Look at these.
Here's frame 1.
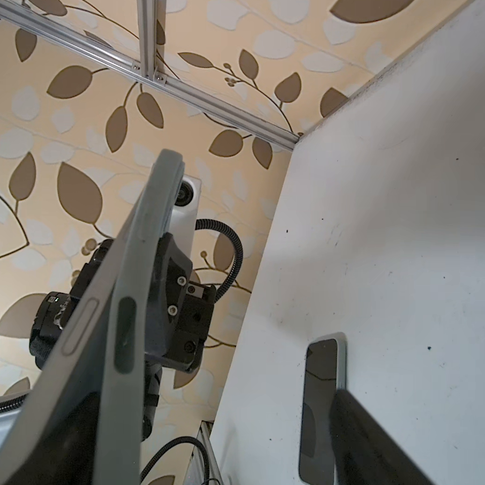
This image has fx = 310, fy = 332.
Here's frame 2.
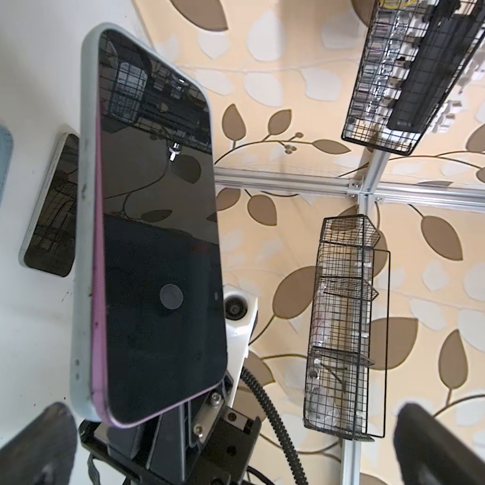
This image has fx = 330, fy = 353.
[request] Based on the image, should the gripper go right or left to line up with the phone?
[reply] left
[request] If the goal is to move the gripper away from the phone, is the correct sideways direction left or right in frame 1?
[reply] left
